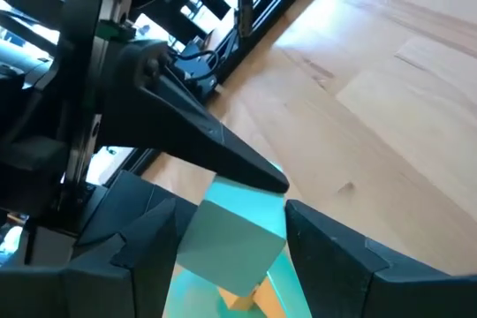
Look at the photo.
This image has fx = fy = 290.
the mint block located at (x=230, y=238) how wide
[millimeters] Roughly 32 mm.
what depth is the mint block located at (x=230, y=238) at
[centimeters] The camera is 10.1 cm from the mint block located at (x=230, y=238).
